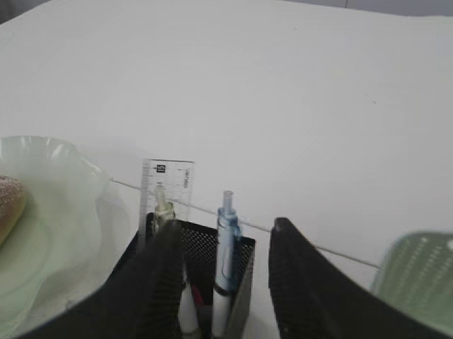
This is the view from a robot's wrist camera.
How much left-right adjustment before the fingers are lined up with the holder at (202, 247)? Left by 1.3 centimetres
From the tips of the fingers, how far is it to the ruler at (167, 182)? 9.1 centimetres
